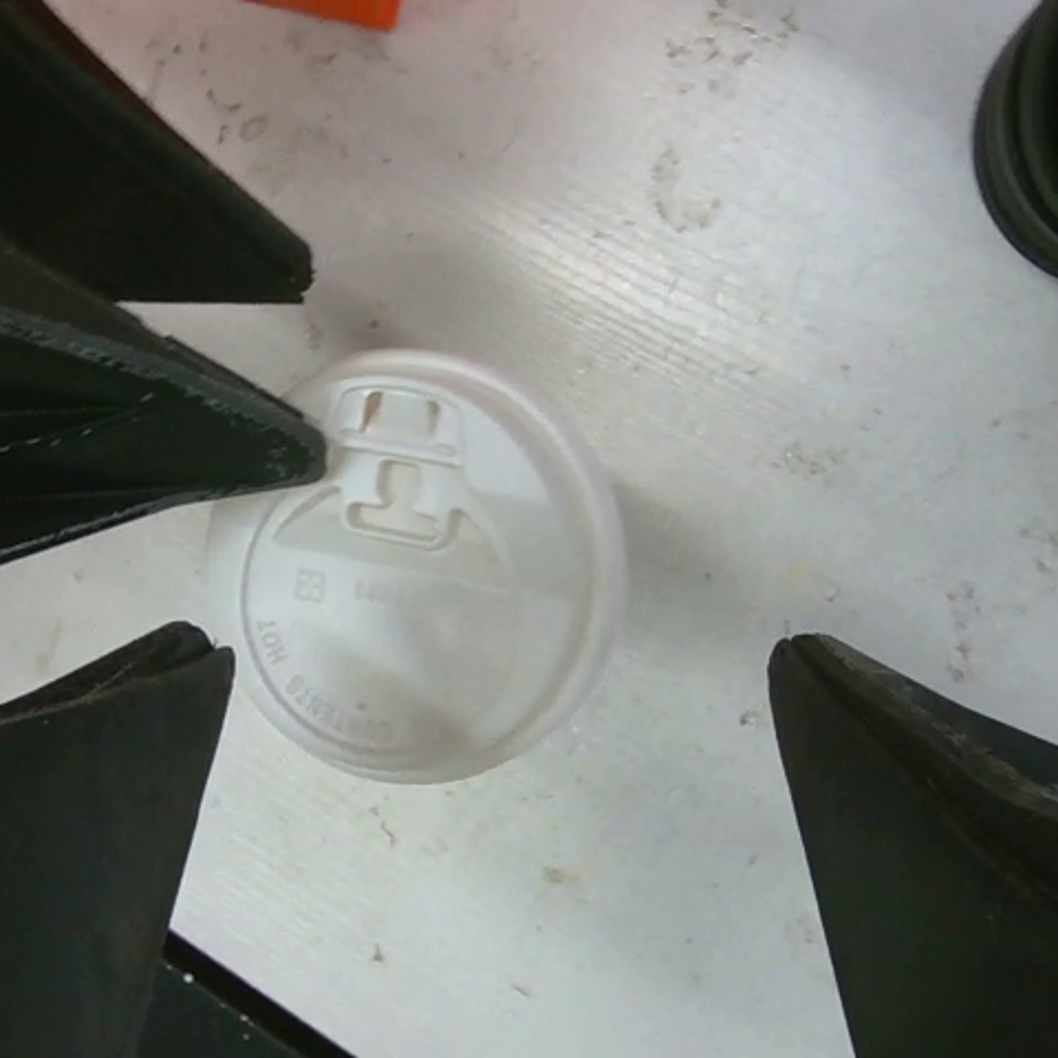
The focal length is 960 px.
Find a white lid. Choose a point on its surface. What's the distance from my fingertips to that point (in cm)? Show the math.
Where the fingertips would meet: at (493, 645), depth ≈ 14.9 cm
White lid: at (419, 596), depth ≈ 18.5 cm
Ahead = object depth - fingertip depth = 18.5 - 14.9 = 3.6 cm
Right of the fingertips ≈ -1.5 cm
Down from the fingertips ≈ -0.5 cm
Total distance = √(ahead² + right² + down²) = √(3.6² + (-1.5)² + (-0.5)²) = 3.9 cm
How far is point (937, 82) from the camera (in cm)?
27.3
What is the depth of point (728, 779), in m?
0.30
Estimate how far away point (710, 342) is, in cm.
29.0
